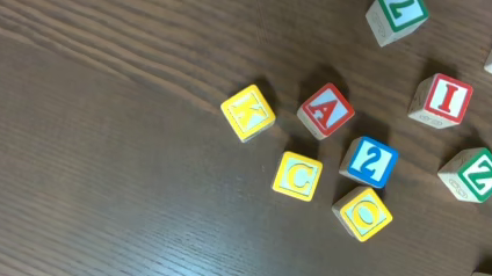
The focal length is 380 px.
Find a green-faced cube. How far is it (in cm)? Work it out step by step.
Position in the image: (474, 176)
Opposite edges: (457, 156), (490, 195)
Size in the image = √((490 − 457)² + (195 − 156)²) = 51 px
Physical size ≈ 3.7 cm
Depth = focal length × physical size ÷ size in the image = 380 × 3.7 ÷ 51 = 27.6 cm
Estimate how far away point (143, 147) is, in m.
0.300
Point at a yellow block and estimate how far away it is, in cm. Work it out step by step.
Position in the image: (247, 110)
Opposite edges: (237, 94), (259, 131)
Size in the image = √((259 − 237)² + (131 − 94)²) = 43 px
Physical size ≈ 3.1 cm
Depth = focal length × physical size ÷ size in the image = 380 × 3.1 ÷ 43 = 27.4 cm
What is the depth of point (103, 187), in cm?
30.0
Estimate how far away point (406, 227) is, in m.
0.304
